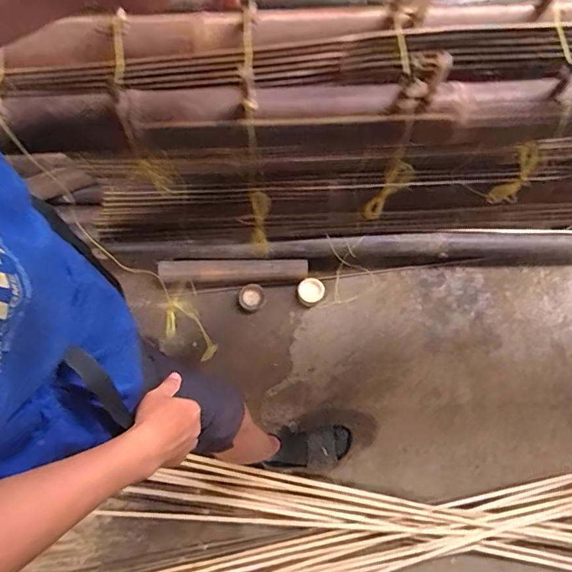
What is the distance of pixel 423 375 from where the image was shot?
54.92 inches

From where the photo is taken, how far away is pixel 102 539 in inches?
51.02

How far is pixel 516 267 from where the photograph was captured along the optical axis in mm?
1526

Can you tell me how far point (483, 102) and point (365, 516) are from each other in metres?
1.100

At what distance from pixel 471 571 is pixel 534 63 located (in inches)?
48.29

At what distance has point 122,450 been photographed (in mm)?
512

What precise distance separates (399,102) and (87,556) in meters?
1.355

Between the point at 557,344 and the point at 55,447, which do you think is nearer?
the point at 55,447

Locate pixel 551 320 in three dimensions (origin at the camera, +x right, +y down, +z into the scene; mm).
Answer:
(825, 109, 1486)

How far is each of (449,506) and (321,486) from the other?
35.5cm

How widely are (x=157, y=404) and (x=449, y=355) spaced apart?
3.492 feet

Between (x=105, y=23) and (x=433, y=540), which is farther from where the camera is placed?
(x=433, y=540)

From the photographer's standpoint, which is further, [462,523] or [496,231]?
[496,231]

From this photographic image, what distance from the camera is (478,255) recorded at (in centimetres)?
149.4

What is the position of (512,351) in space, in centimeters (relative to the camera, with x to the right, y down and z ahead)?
(68.7, 20.1, 144.7)

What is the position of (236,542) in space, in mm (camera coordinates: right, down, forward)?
(-134, 694, 1285)

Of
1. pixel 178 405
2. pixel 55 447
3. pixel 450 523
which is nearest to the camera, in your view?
pixel 55 447

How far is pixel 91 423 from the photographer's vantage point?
54.4 centimetres

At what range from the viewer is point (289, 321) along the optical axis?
1.496m

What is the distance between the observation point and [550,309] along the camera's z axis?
58.93 inches

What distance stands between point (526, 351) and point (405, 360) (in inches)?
14.73

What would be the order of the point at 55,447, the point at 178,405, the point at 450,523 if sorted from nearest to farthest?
the point at 55,447 < the point at 178,405 < the point at 450,523

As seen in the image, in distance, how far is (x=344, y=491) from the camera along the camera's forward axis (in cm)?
132.0
